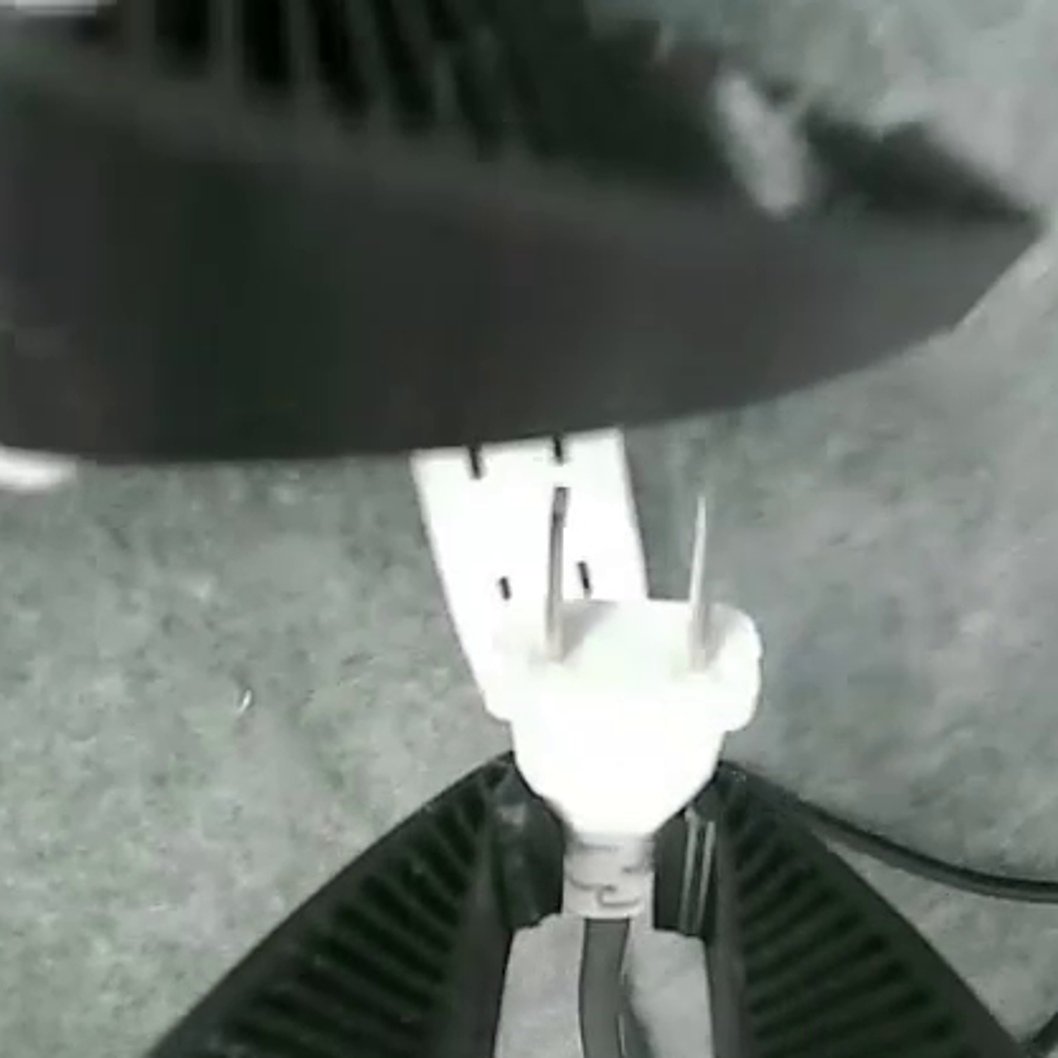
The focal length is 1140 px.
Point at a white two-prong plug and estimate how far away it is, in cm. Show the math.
Position in the image: (622, 696)
Opposite edges: (495, 651), (720, 744)
Size in the image = √((720 − 495)² + (744 − 651)²) = 243 px
Real size ≈ 2.5 cm
Distance from the camera = focal length × real size / size in the image = 1140 × 2.5 / 243 = 11.7 cm
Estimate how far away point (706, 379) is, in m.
0.065
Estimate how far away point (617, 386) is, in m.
0.062
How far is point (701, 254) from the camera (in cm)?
6.0
